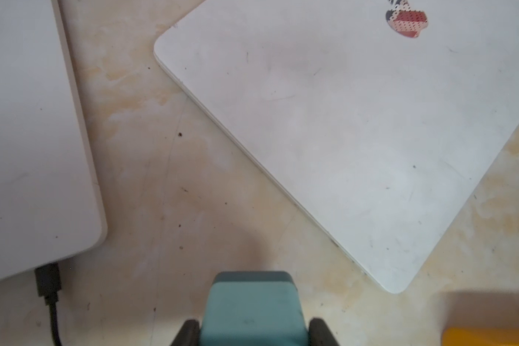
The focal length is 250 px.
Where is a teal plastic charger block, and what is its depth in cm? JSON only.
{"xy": [254, 323], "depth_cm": 8.8}
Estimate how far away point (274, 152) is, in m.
0.156
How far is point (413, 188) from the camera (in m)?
0.160
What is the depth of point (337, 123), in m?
0.164
